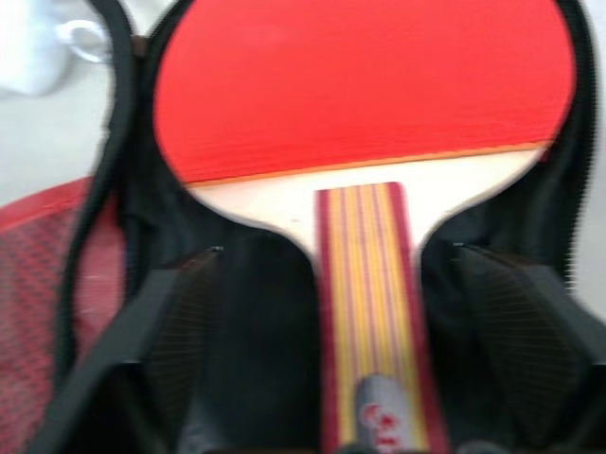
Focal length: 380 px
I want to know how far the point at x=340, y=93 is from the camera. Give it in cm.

12.8 centimetres

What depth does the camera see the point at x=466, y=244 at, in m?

0.106 metres

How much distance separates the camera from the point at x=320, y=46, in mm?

134 millimetres

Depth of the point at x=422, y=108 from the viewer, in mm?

123 millimetres

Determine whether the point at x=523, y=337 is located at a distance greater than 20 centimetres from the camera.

no

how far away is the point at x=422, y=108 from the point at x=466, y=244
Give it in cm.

4.9 centimetres

